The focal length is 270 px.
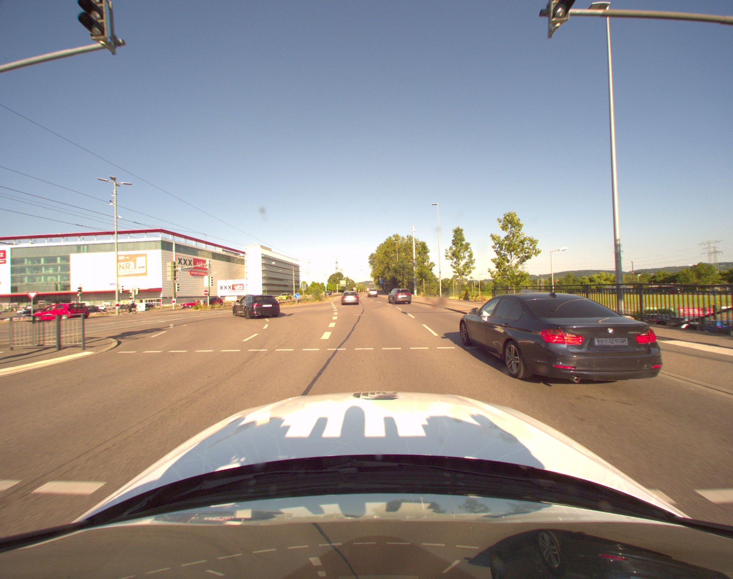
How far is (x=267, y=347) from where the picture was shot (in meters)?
7.77

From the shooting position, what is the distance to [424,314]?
16.1 m

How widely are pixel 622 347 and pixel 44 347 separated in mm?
13725

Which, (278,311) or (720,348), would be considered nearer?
(720,348)

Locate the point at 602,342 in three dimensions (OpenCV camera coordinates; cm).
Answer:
(283, 66, 336)

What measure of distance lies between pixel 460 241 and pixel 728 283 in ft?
82.9

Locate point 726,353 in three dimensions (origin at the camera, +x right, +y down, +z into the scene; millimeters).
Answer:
(7168, 1305, 5542)

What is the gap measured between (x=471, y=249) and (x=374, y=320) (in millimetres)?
21319

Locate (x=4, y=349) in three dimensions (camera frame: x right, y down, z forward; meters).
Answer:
(-11.11, 1.85, 8.31)

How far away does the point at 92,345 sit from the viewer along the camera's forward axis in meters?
8.19

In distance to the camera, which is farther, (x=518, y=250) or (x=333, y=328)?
(x=518, y=250)

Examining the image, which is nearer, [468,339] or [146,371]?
[146,371]

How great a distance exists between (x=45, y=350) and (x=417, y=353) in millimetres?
10417

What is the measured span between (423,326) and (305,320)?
6.74 meters

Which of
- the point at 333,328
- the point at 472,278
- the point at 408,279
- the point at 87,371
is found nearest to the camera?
the point at 87,371

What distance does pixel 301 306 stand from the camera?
27.5 metres

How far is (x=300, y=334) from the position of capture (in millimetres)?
9866

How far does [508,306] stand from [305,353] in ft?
15.5

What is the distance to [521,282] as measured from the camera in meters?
20.4

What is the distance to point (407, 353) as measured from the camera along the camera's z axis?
261 inches

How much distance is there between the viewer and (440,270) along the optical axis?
35.5 metres

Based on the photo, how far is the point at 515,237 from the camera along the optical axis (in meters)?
20.7

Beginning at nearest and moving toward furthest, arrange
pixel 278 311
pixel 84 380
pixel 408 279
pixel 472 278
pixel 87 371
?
1. pixel 84 380
2. pixel 87 371
3. pixel 278 311
4. pixel 472 278
5. pixel 408 279
